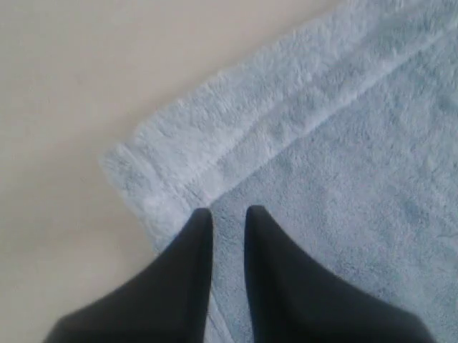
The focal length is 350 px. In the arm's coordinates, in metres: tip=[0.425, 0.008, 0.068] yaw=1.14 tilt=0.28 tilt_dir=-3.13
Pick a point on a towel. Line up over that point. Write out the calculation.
Towel: pixel (330, 130)
Where the gripper would land: (247, 194)
Gap right in the picture ≈ 0.046 m
Gap up in the picture ≈ 0.037 m
Picture right, in the arm's axes = (cos(yaw), sin(yaw)) = (cos(1.14), sin(1.14)) = (0.418, 0.909)
Picture up, in the arm's axes = (-sin(yaw), cos(yaw)) = (-0.909, 0.418)
Move = gap right × picture right + gap up × picture up = 0.046 × (0.418, 0.909) + 0.037 × (-0.909, 0.418) = (-0.014, 0.057) m
Goal = tip + move = (0.425, 0.008) + (-0.014, 0.057) = (0.411, 0.065) m
Distance to move = √((-0.014)² + 0.057²) = 0.059 m
Lined up before the move (within 0.02 m)? 0.059 ≥ 0.02, so no
